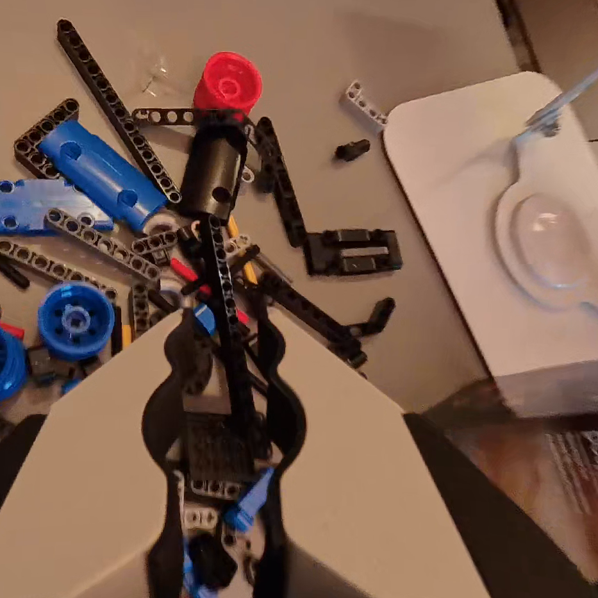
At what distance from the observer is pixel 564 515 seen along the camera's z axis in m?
0.20

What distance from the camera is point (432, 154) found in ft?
1.13

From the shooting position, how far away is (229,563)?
0.685 feet

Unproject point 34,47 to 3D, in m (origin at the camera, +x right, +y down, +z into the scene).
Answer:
(-0.131, -0.120, 0.250)

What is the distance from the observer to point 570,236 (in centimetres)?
36.5

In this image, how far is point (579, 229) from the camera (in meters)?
0.37

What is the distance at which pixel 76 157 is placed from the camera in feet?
0.78

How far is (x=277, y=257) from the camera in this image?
27.7cm

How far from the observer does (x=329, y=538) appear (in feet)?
0.23

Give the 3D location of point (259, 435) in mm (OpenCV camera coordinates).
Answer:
(-21, 65, 234)

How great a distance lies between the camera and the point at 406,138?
338 millimetres
